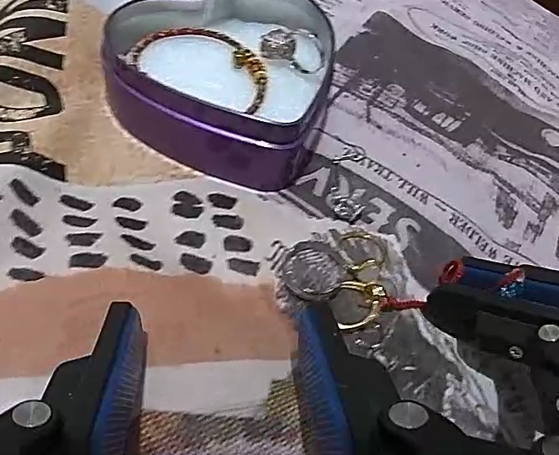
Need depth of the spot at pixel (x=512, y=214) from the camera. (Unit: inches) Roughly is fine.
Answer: It's about 8in away.
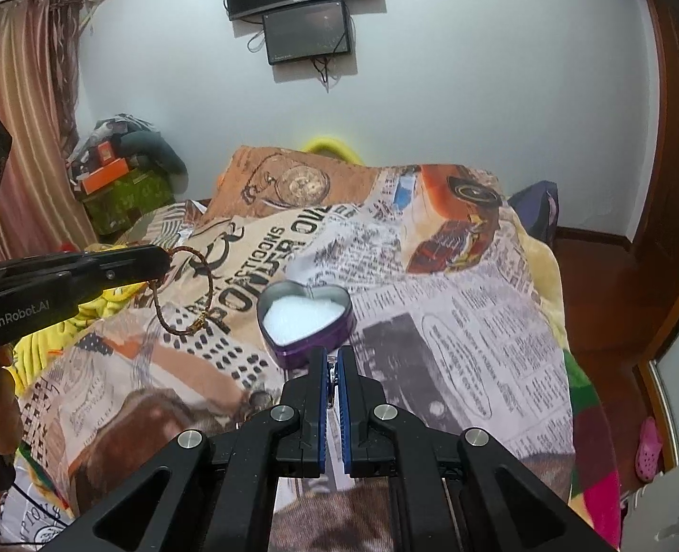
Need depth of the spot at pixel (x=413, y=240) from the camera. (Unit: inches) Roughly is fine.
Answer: It's about 17in away.
